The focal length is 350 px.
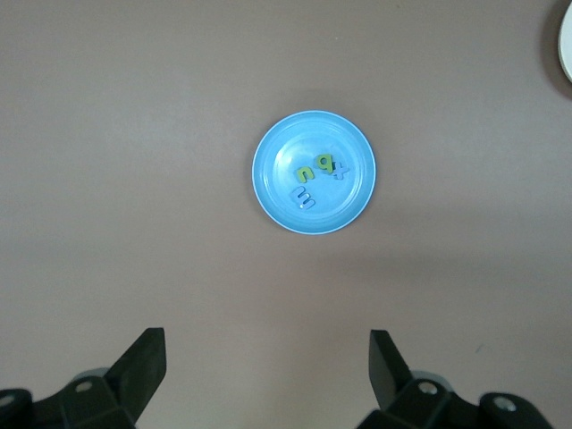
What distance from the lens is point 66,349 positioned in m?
0.644

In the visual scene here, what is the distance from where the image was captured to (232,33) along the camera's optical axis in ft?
1.822

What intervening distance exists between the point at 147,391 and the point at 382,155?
0.522 meters

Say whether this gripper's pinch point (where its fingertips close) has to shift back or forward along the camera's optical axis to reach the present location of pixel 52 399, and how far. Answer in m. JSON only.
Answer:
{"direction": "back", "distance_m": 0.058}

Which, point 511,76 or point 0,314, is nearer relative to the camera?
point 511,76

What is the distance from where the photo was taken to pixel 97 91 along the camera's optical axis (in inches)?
22.56

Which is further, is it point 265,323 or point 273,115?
point 265,323

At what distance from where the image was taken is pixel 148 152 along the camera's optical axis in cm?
58.6

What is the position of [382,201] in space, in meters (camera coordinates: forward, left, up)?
(0.589, -0.160, 0.029)

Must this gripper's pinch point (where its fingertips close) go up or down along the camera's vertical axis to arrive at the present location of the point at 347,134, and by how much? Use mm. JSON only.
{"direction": "up", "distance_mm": 198}

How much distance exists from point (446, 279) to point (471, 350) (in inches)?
5.77

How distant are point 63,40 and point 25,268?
40.2 centimetres

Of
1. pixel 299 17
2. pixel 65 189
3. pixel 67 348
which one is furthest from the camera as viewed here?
pixel 67 348

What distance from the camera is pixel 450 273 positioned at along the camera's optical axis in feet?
1.988

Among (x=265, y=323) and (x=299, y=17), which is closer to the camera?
(x=299, y=17)

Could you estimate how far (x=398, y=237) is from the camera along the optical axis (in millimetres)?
598

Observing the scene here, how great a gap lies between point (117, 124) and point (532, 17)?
692 millimetres

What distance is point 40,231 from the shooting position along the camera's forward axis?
61.1cm

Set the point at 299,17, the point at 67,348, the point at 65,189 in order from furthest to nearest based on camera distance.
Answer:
the point at 67,348 > the point at 65,189 > the point at 299,17

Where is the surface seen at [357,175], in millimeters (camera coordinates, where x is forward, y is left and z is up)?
(573, -114, 71)

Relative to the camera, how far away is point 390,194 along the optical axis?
587 mm

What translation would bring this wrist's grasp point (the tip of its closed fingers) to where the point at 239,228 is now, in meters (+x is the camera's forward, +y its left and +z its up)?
(0.438, 0.074, 0.045)

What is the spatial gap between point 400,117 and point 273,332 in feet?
1.420

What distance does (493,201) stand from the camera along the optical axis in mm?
586

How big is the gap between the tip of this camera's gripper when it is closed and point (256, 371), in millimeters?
529

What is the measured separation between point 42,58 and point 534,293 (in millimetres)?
932

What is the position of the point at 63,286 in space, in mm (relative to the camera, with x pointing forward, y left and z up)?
(625, 411, -124)
